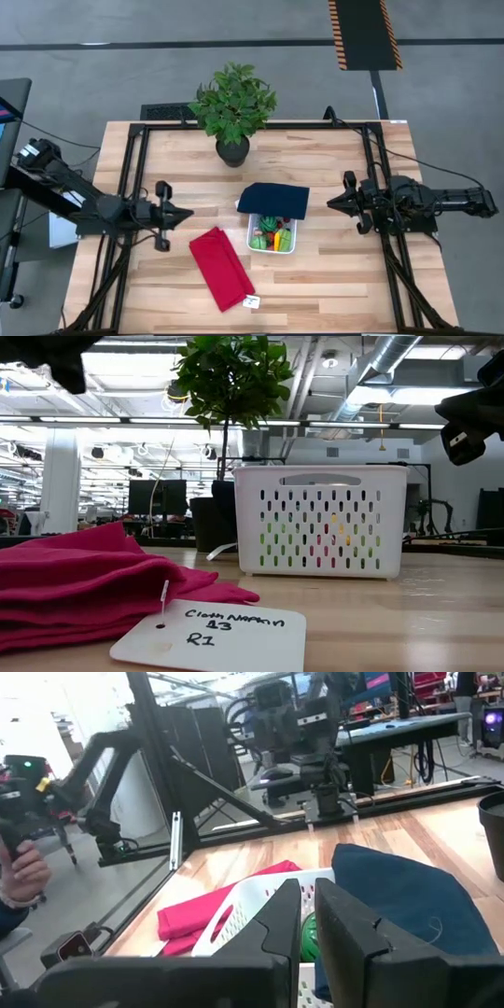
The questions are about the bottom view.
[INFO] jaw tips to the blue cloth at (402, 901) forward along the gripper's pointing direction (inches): 6
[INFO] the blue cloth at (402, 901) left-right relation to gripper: right
